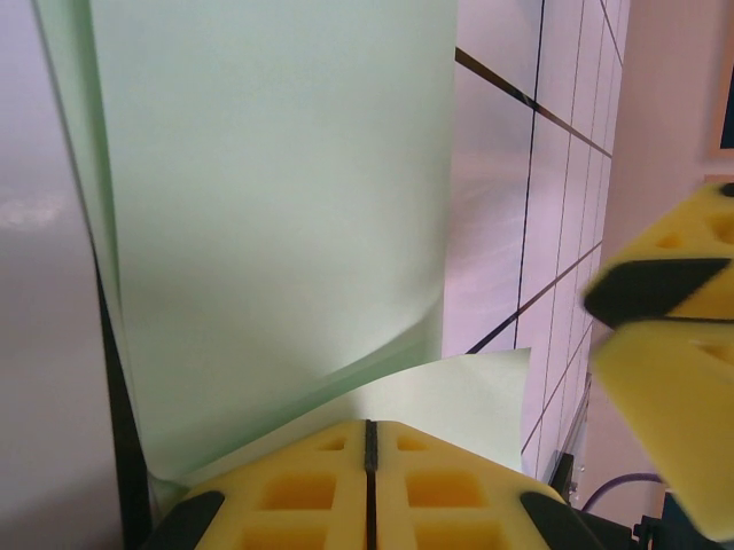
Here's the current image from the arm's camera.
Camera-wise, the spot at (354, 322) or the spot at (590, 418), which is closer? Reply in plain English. Comparing the spot at (354, 322) and the spot at (590, 418), the smaller distance from the camera belongs to the spot at (354, 322).
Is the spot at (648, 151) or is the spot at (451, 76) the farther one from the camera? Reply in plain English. Between the spot at (648, 151) and the spot at (451, 76), the greater distance from the camera belongs to the spot at (648, 151).
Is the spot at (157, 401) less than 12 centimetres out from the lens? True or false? true
